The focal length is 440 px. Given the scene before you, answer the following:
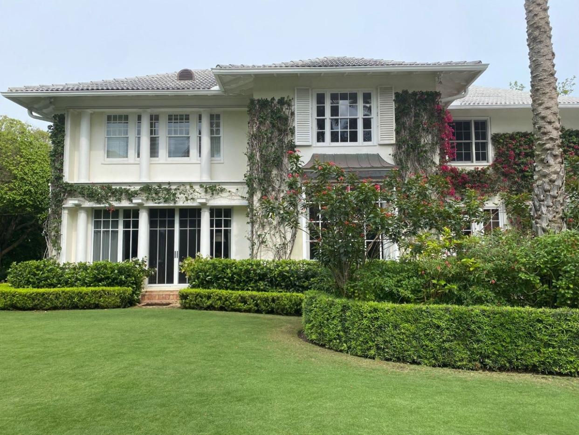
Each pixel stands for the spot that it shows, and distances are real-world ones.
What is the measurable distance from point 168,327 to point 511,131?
502 inches

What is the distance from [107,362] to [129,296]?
21.3 feet

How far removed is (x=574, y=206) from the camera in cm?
832

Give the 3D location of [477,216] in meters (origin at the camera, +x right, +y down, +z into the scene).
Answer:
(3.44, -0.02, 8.12)

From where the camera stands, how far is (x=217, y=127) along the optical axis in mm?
14922

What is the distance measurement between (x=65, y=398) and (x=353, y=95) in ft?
37.8

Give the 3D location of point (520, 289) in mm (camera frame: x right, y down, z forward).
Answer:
(3411, 1055, 6551)

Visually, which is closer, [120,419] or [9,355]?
[120,419]

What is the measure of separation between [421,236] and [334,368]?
111 inches

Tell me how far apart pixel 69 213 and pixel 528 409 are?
45.5 feet

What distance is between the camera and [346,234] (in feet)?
25.1

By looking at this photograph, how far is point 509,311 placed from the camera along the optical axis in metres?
6.04

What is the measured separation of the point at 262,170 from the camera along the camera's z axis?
44.9ft

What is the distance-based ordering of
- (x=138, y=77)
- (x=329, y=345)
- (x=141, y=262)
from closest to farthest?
(x=329, y=345) < (x=141, y=262) < (x=138, y=77)

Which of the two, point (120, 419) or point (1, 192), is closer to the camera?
point (120, 419)

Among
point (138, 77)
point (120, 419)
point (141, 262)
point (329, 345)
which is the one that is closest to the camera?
point (120, 419)

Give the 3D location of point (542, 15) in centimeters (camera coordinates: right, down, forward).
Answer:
(488, -389, 856)

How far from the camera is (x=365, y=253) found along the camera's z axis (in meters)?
7.86

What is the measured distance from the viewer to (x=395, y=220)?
7.56 m

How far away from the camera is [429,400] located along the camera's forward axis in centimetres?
477

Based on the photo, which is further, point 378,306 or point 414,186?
point 414,186

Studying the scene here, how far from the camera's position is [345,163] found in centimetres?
1293

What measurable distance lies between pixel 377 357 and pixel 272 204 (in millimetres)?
3193
